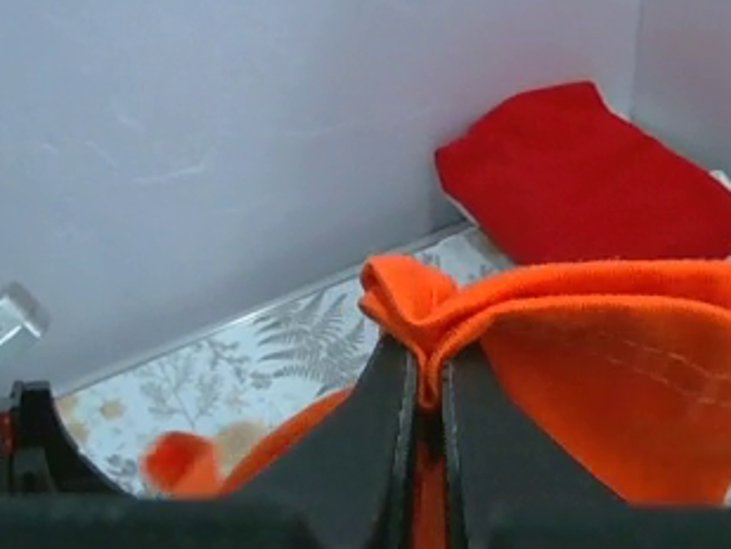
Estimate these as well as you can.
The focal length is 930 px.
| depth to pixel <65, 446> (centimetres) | 48.7 |
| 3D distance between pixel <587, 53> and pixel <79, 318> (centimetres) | 53.4 |
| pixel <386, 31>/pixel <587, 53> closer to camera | pixel <386, 31> |
